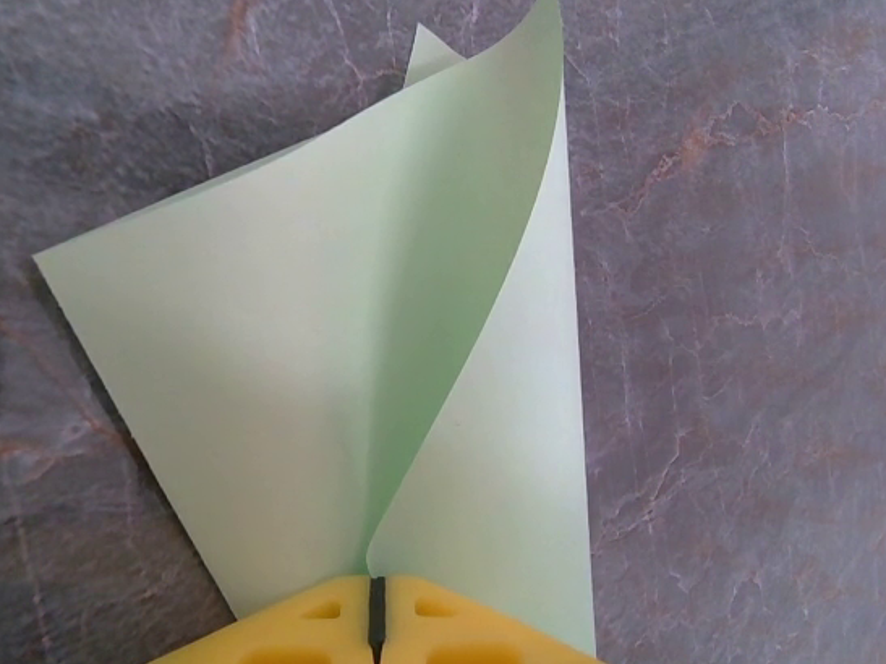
Relative to the claw's center line in the wrist camera, how far up or down is the paper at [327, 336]?
Answer: 3.9 cm up
Along the viewing direction, how far away is the paper?
Answer: 8.6 cm
